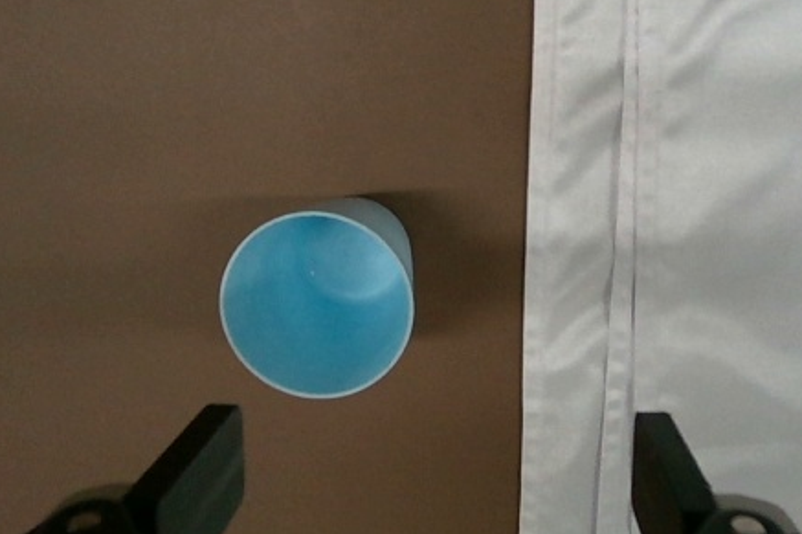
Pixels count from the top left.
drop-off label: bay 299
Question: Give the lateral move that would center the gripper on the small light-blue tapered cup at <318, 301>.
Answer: 71 mm left

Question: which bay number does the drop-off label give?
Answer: the label says bay 299.

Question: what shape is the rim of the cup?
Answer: round, like a circle

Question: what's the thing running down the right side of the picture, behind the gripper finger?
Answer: it's a piece of shiny pale fabric with stitched seams.

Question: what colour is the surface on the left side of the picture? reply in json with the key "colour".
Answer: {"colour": "brown"}

